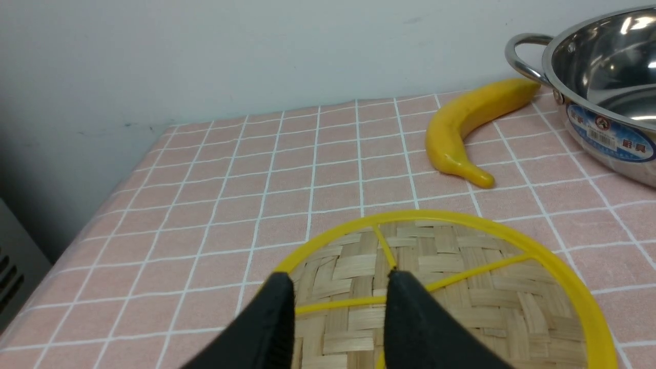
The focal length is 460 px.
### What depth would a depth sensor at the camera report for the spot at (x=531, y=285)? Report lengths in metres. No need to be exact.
0.28 m

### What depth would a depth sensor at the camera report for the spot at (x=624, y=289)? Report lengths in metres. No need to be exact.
0.29 m

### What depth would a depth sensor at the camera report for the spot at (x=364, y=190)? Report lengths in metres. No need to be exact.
0.41 m

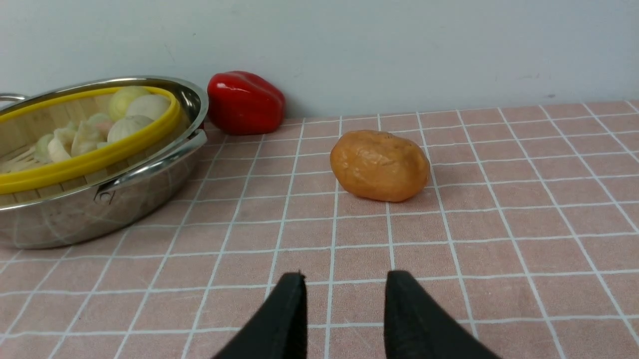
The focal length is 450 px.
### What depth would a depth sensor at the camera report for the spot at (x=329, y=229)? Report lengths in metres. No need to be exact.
0.40 m

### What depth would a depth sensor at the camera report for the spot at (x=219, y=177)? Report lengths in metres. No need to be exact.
0.50 m

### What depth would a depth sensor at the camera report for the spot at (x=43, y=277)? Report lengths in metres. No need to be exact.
0.39 m

